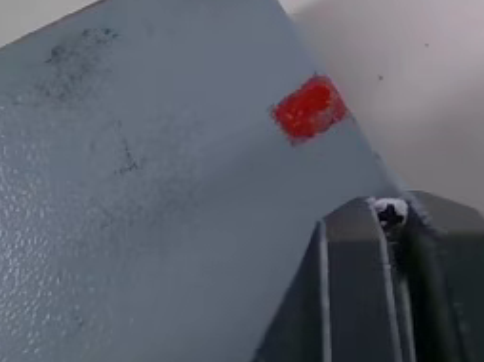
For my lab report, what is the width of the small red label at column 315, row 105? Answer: 1.1 cm
